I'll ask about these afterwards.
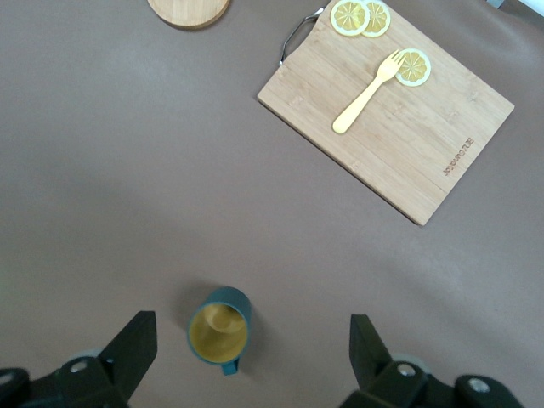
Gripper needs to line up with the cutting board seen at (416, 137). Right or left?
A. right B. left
A. right
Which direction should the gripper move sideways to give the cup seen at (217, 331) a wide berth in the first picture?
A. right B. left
A. right
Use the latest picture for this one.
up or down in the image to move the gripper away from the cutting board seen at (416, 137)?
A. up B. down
B. down
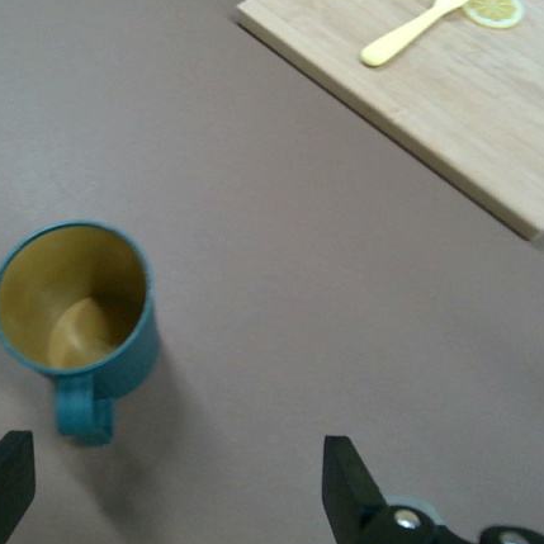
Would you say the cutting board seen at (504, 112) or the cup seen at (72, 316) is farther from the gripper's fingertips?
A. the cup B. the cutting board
B. the cutting board
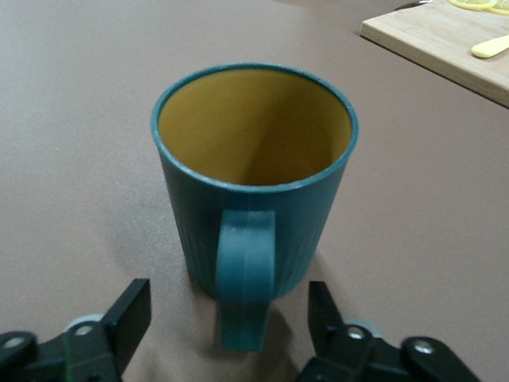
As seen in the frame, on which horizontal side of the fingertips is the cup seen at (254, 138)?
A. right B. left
A. right
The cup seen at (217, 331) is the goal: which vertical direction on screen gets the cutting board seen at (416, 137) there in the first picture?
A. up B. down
B. down
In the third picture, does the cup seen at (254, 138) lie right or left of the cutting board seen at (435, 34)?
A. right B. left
B. left
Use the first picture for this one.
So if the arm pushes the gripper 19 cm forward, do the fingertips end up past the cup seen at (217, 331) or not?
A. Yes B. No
B. No
